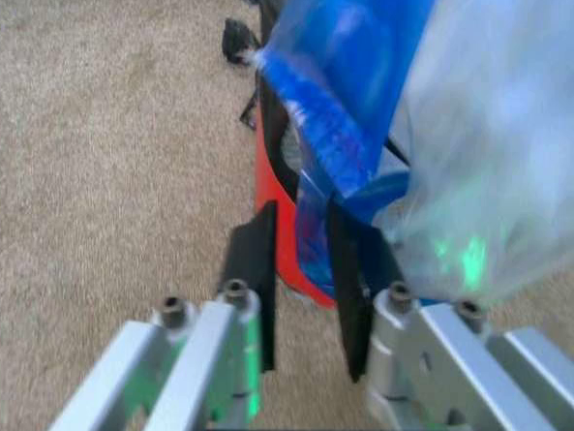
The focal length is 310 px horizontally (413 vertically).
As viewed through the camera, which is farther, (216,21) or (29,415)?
(216,21)

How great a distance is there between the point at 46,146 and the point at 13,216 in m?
0.079

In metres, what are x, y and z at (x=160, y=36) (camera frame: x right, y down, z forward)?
(-0.202, -0.214, 0.498)

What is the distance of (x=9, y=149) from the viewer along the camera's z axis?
1.286 feet

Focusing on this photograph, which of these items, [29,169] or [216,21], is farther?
[216,21]

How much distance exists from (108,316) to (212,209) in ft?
0.502

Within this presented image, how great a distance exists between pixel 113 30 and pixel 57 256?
0.280 metres

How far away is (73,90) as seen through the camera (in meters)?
0.436

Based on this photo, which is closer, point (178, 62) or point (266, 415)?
point (266, 415)

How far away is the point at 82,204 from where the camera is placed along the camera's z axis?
0.386 metres

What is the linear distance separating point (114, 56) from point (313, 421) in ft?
1.541

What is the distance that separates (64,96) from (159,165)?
0.513 feet

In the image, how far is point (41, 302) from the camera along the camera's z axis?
0.341m

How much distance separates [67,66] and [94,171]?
143 millimetres

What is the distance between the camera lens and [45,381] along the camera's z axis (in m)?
0.318

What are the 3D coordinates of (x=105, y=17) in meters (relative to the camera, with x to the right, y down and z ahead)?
(-0.284, -0.232, 0.487)

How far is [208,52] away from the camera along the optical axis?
1.661ft

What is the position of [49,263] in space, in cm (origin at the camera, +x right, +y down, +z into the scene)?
(-27.7, 4.2, 35.6)

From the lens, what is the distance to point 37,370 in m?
0.320

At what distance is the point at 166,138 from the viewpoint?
43.7cm

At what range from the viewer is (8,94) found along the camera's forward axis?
1.367 feet
